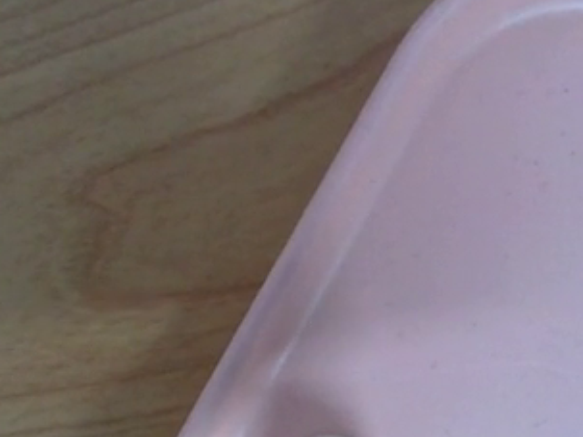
The point at x=299, y=426 is at a depth of 12.4 centimeters.
In this image, the depth of the point at x=29, y=397 is roughly 12.8 centimeters.
Between the point at x=243, y=77 and the point at x=64, y=343, the distance is 5.4 centimeters.
In camera coordinates, the point at x=64, y=343 has a depth of 12.7 centimeters.
